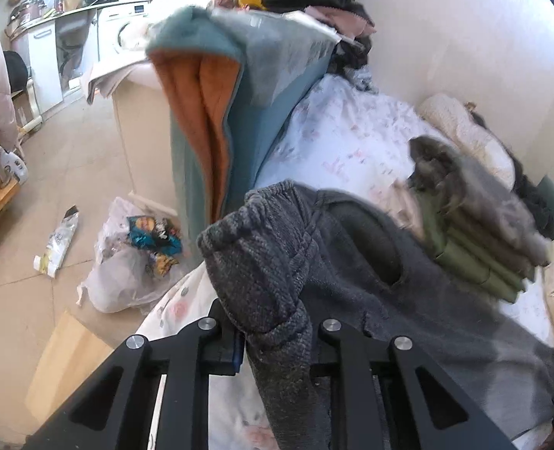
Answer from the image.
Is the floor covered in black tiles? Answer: No, the tiles are beige.
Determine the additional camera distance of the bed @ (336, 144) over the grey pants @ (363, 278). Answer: How much farther the bed @ (336, 144) is than the grey pants @ (363, 278) from the camera: 8.7 inches.
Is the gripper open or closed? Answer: The gripper looks at least partly open, with dark grey fabric between its fingers.
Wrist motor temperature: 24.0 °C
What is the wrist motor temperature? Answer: 24.0 °C
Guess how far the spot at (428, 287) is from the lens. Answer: Seen from the camera, the spot at (428, 287) lies at a depth of 7.9 inches.
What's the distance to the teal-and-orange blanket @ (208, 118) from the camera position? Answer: The distance from the camera to the teal-and-orange blanket @ (208, 118) is 5.6 inches.
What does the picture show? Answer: A black gripper holds dark grey fabric over a bed with folded clothes, beside a tiled floor with plastic bags on it.
